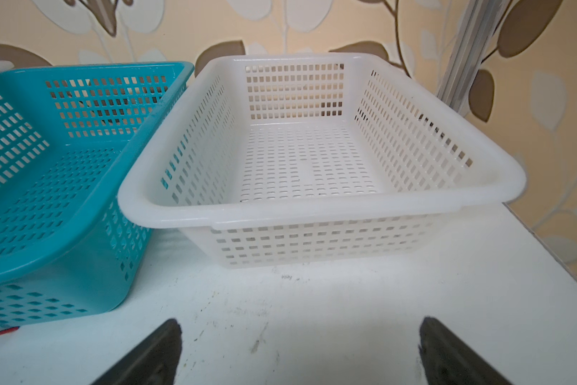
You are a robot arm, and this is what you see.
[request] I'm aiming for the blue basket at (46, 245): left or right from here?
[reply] left
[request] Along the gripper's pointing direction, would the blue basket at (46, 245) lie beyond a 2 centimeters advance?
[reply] yes
